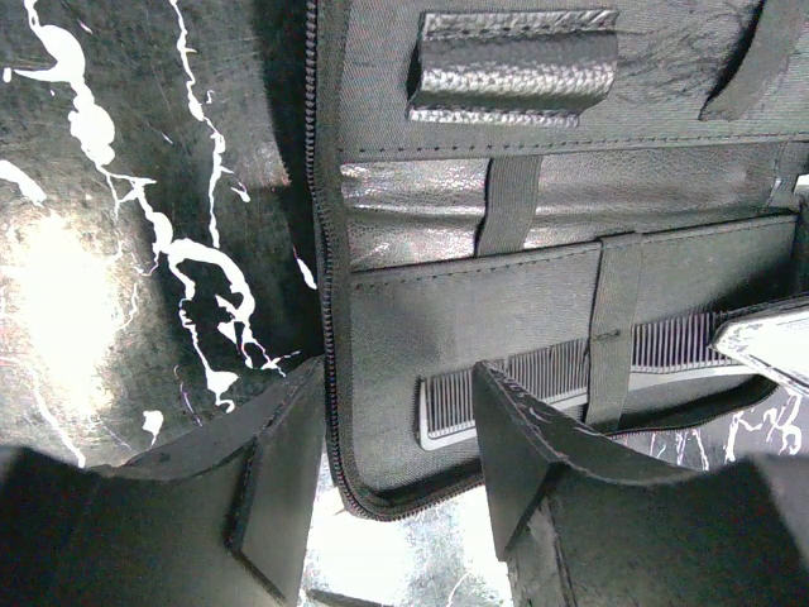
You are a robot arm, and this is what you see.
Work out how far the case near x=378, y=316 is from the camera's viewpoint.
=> 145 mm.
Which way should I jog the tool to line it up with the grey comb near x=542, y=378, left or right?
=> Right.
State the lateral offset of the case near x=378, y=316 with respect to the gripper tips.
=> Left 6 mm.
